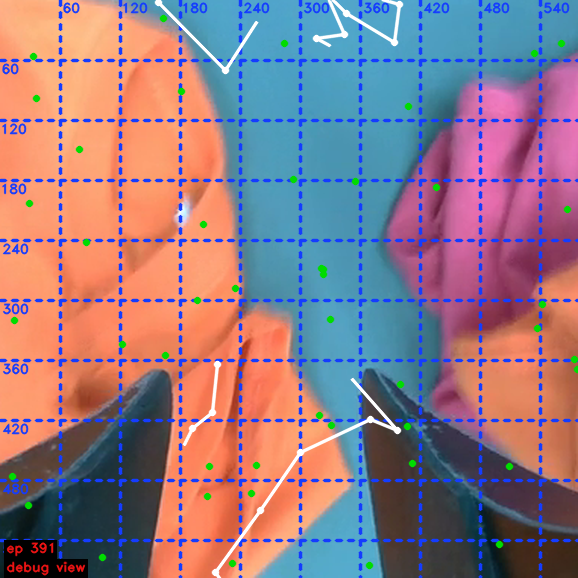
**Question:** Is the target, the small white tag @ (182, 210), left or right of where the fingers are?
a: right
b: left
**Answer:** b

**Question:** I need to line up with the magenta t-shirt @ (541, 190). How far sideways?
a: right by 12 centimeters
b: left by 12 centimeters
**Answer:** a

